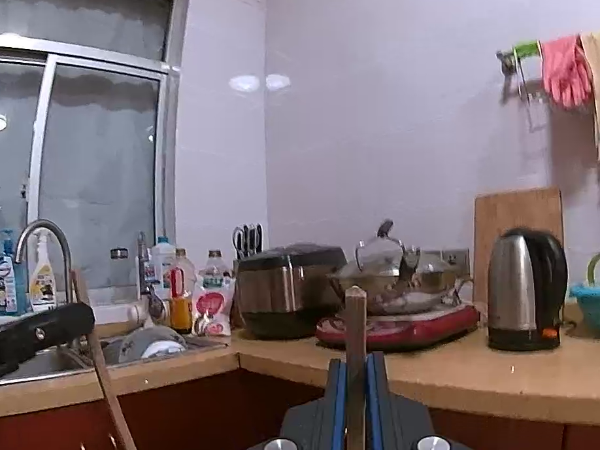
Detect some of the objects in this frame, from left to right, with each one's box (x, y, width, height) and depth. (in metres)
1. rice cooker: [236, 243, 110, 96], 1.024 m
2. red induction cooker: [316, 303, 164, 49], 0.802 m
3. wooden cutting board: [473, 187, 91, 115], 0.987 m
4. silver electric kettle: [488, 228, 79, 123], 0.703 m
5. pink rubber glove: [541, 35, 51, 73], 0.811 m

